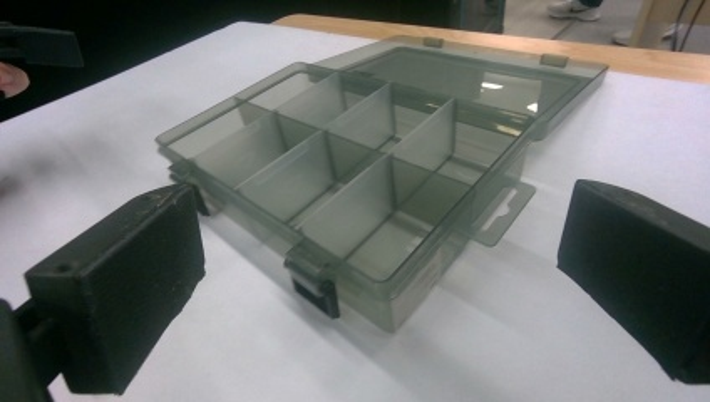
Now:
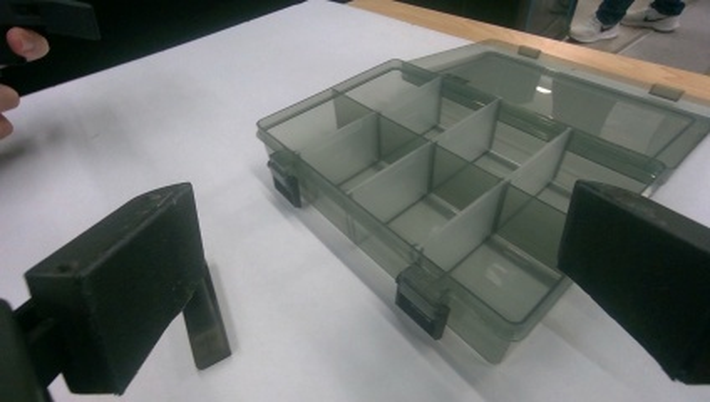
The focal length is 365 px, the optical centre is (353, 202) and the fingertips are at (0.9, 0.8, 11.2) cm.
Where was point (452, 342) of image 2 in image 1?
[352, 319]
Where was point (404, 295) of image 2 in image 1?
[295, 279]
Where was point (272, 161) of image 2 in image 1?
[172, 173]
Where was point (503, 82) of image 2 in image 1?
[410, 73]
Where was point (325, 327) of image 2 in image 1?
[228, 326]
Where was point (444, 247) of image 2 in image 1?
[331, 225]
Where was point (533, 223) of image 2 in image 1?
[433, 196]
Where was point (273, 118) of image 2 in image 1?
[173, 132]
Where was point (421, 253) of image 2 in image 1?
[300, 233]
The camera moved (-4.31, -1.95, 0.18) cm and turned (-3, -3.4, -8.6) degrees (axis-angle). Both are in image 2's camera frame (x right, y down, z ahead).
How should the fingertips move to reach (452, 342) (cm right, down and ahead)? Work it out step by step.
Match in image 1: (352, 319)
Lens distortion: small
Corrected for the turn = (352, 319) rotated by (3, 3.4, 8.6) degrees = (358, 299)
Shift in x = 358 - 452 = -94 px
Pixels from centre = 358 - 353 = 5 px
Depth = (focal length * move right - pixels from centre * move ahead) / shift = (365 * (-4.31) - 5 * 0.18) / (-94) = (-1573.15 - 0.9) / (-94) = -1574.05 / (-94) = 16.7 cm
Right of the camera = (x - centre x) * depth / focal length = (452 - 353) * 16.7 / 365 = 4.5 cm
Down from the camera = (y - centre y) * depth / focal length = (342 - 202) * 16.7 / 365 = 6.4 cm
From the fingertips = (right, down, depth) - fingertips = (4.5, 6.4, 16.7) - (0.9, 0.8, 11.2) = (3.6, 5.6, 5.5) cm
Between the fingers? no
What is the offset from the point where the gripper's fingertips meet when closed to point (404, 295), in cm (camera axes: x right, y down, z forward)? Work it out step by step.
Match in image 1: (295, 279)
Lens distortion: small
Corrected for the turn = (295, 279) rotated by (3, 3.4, 8.6) degrees = (308, 251)
Shift in x = 308 - 404 = -96 px
Pixels from centre = 308 - 353 = -45 px
Depth = (focal length * move right - pixels from centre * move ahead) / shift = (365 * (-4.31) - (-45) * 0.18) / (-96) = (-1573.15 - (-8.1)) / (-96) = -1565.05 / (-96) = 16.3 cm
Right of the camera = (x - centre x) * depth / focal length = (404 - 353) * 16.3 / 365 = 2.3 cm
Down from the camera = (y - centre y) * depth / focal length = (295 - 202) * 16.3 / 365 = 4.2 cm
From the fingertips = (right, down, depth) - fingertips = (2.3, 4.2, 16.3) - (0.9, 0.8, 11.2) = (1.4, 3.4, 5.1) cm
Between the fingers? no
